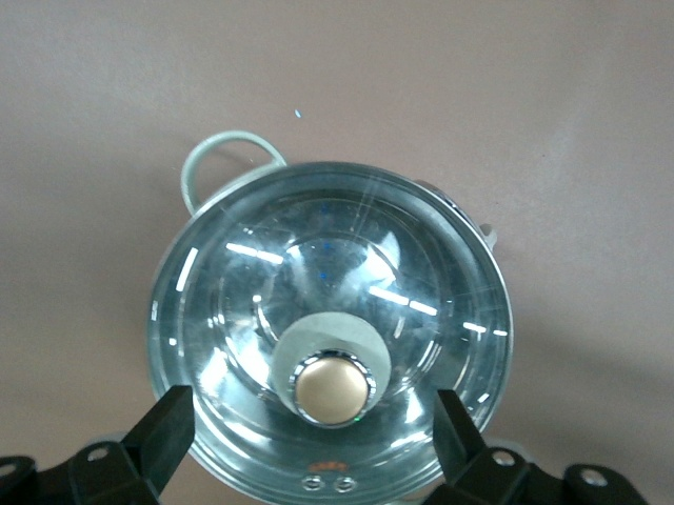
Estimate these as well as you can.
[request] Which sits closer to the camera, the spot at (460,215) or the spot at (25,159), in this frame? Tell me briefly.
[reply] The spot at (460,215), it seems.
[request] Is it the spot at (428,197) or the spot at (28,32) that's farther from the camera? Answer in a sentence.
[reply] The spot at (28,32) lies farther out.
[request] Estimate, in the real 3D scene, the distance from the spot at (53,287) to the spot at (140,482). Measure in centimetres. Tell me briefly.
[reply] Somewhere around 38.5 cm.
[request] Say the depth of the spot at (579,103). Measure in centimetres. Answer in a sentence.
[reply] I'd estimate 37.6 cm.
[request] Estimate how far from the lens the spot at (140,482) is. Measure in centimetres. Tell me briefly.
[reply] About 8.6 cm from the camera.
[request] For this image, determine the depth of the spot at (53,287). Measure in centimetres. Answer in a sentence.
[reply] Its depth is about 39.1 cm.
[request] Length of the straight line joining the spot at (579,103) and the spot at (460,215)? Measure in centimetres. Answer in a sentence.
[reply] The distance is about 22.6 cm.
